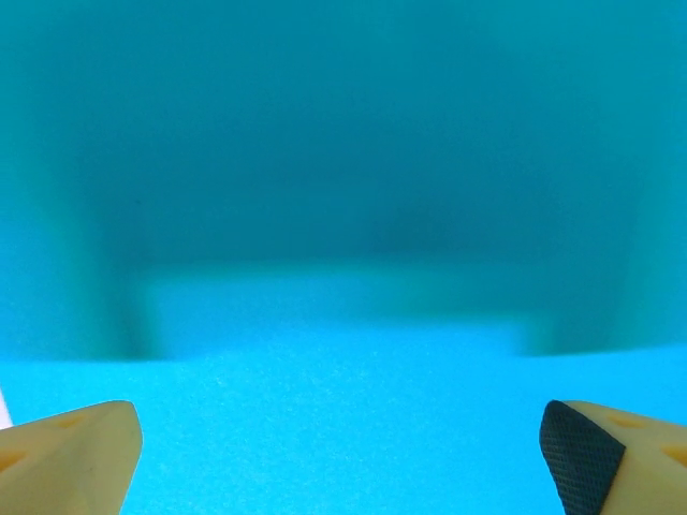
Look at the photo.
Could you check which is nearer to the camera, the spot at pixel (573, 92) or the spot at pixel (646, 477)?
The spot at pixel (646, 477)
Camera distance of the spot at pixel (122, 435)? Give it in centimetres.
8.6cm
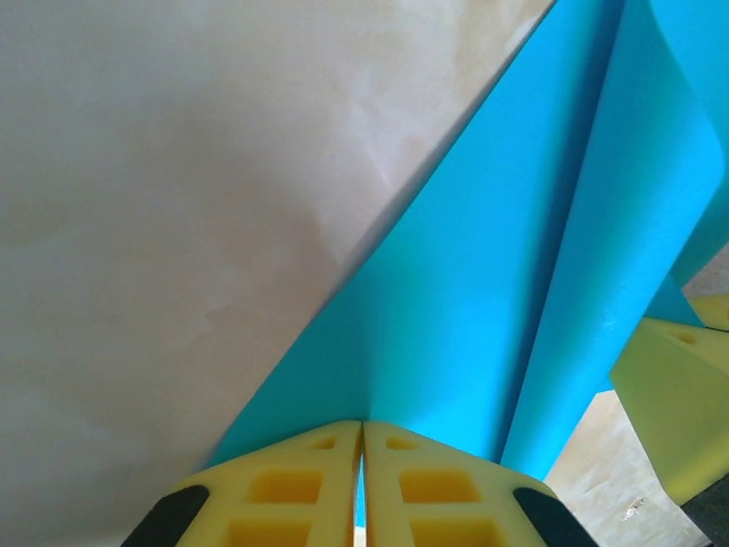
Could you check which is nearer to the camera, the spot at pixel (171, 308) or the spot at pixel (305, 426)?
The spot at pixel (171, 308)
Camera distance of the spot at pixel (199, 353)? Give it in centimetres.
6.7cm
